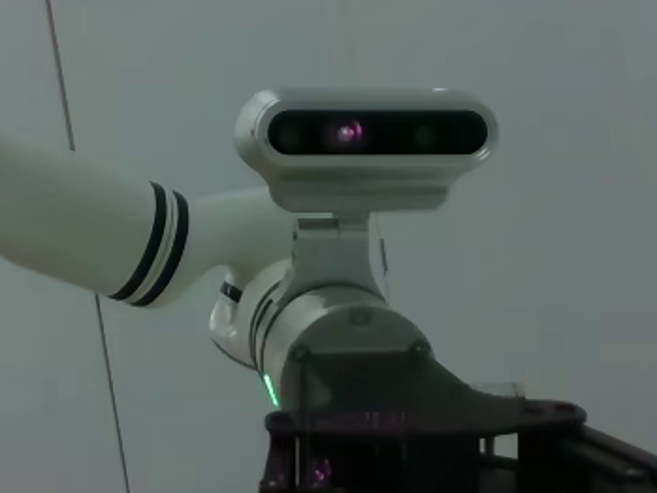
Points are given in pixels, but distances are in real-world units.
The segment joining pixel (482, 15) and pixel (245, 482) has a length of 0.68 m.
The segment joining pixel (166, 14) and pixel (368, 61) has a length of 0.27 m.
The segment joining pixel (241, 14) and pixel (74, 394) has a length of 0.55 m.
